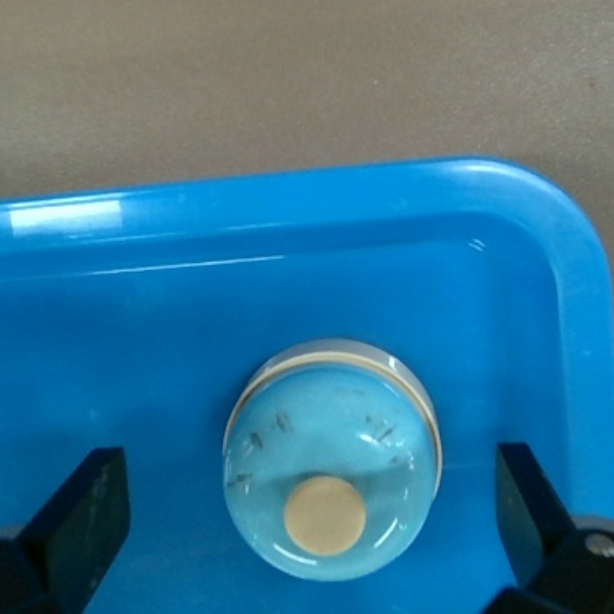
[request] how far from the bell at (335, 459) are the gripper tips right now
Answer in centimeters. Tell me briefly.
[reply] From the end effector fingertips to the bell at (335, 459) it is 1.0 centimeters.
